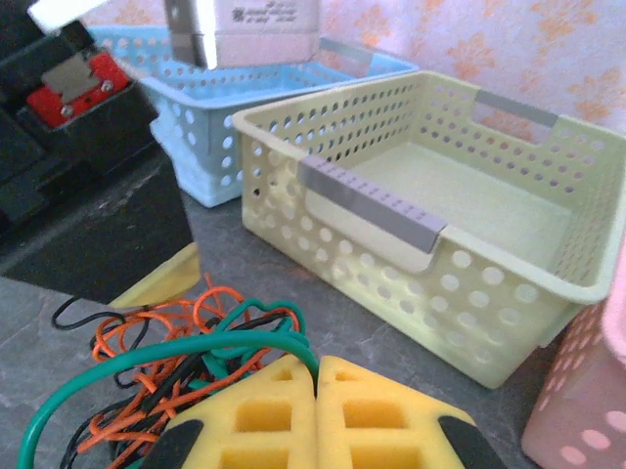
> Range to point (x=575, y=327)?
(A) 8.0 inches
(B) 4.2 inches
A
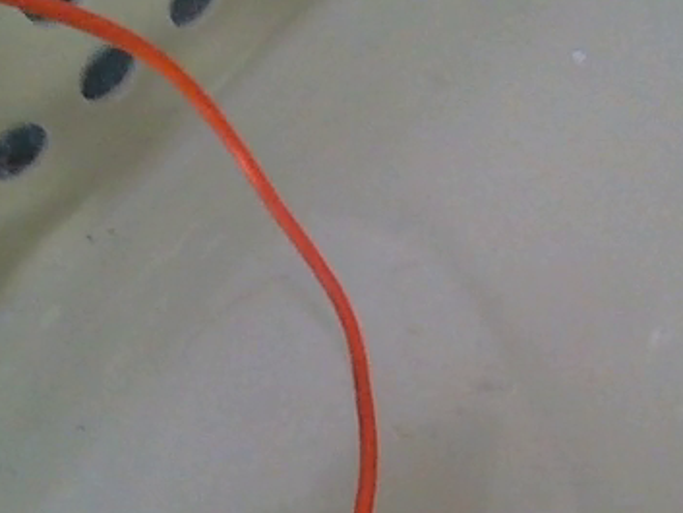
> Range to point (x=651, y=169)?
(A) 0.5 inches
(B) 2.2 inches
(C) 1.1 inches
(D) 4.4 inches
D
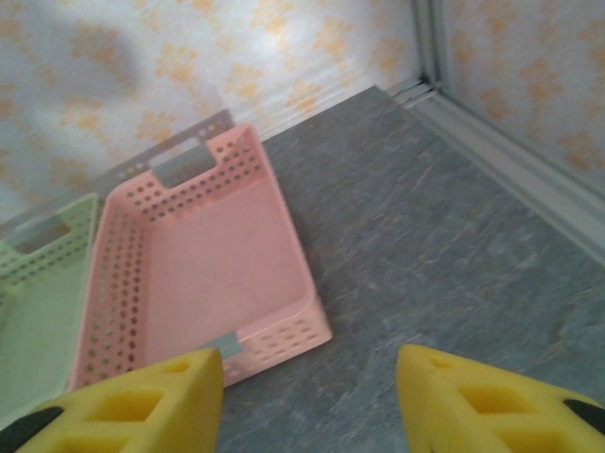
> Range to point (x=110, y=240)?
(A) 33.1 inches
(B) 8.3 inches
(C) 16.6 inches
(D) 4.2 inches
C
